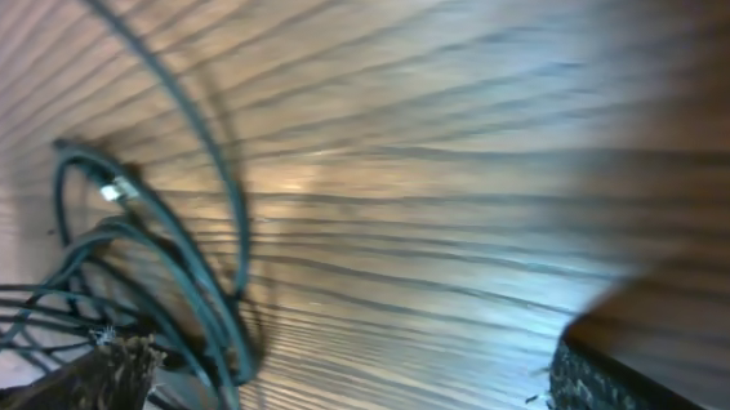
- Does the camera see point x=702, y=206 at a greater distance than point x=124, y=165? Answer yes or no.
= no
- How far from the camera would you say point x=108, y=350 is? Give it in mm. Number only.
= 82
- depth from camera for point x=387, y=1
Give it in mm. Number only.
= 85
